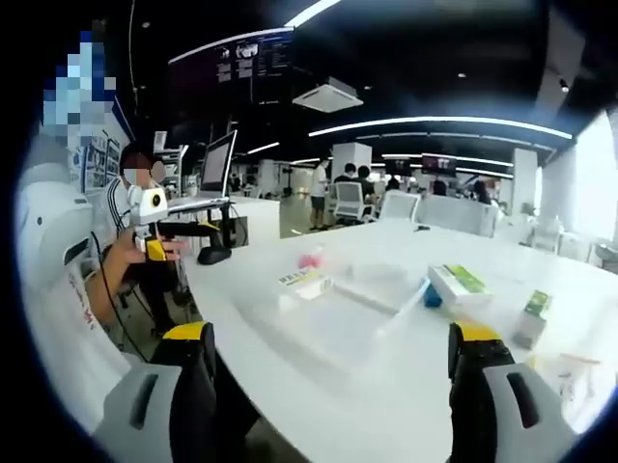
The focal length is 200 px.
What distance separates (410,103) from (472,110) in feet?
4.102

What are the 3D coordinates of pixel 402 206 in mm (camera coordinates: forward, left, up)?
(2217, -821, 325)

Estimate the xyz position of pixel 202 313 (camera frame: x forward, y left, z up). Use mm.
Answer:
(260, 201, -124)

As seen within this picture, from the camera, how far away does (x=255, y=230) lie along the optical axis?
204.5cm

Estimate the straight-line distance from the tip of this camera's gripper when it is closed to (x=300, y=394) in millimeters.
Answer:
115

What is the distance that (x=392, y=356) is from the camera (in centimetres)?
21.3

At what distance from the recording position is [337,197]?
323.8 cm

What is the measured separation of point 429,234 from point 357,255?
0.486 m

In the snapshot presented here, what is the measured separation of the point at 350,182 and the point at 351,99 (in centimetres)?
159.5

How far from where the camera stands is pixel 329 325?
276 mm

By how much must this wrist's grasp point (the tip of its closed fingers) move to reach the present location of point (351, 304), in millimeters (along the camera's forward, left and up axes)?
(205, -26, -62)

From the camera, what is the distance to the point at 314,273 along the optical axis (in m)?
0.368

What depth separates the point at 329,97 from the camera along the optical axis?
295.7 centimetres

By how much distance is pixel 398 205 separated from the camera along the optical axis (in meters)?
2.225

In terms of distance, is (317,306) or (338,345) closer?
(338,345)

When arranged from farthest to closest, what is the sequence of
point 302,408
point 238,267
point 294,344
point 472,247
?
point 472,247 → point 238,267 → point 294,344 → point 302,408

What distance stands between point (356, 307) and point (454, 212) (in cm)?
140.4

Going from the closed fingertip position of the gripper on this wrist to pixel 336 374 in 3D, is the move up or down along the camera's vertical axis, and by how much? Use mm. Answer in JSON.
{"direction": "down", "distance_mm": 98}

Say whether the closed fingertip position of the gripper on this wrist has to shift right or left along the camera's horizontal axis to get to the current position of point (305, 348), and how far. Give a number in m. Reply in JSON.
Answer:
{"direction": "left", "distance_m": 0.042}

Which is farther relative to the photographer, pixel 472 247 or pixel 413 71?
pixel 413 71

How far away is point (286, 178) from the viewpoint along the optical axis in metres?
4.821

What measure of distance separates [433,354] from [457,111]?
14.232ft

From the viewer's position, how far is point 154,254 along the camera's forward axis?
0.216 m

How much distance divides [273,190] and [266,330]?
4812 mm

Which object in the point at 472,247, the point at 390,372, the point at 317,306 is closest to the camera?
the point at 390,372

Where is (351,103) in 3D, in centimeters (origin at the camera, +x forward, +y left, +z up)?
(318.2, -40.2, 241.6)

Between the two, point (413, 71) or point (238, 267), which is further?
point (413, 71)
